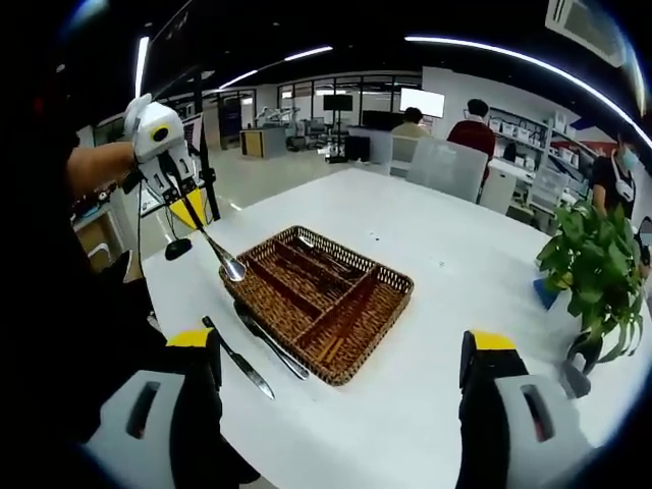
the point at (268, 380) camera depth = 29 centimetres
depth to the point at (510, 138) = 318 centimetres
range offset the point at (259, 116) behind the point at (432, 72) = 121 centimetres
